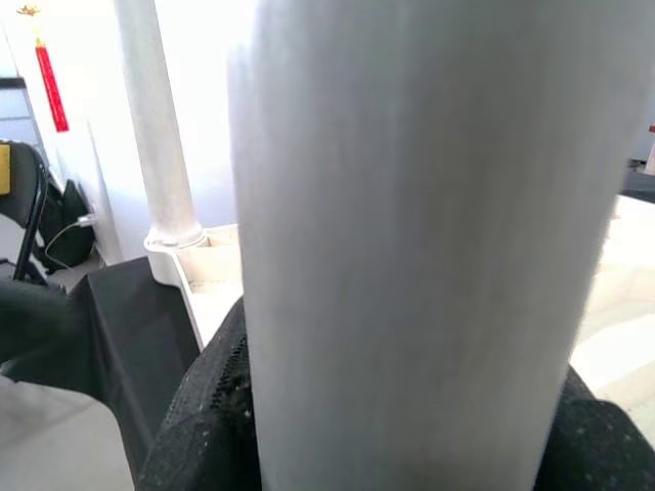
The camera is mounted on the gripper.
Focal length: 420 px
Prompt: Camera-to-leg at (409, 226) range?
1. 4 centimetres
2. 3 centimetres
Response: 1

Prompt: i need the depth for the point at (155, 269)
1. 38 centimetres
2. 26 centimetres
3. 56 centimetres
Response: 1

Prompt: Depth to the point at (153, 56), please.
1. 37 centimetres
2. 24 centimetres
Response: 1

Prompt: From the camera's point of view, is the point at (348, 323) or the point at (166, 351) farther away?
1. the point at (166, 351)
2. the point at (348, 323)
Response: 1

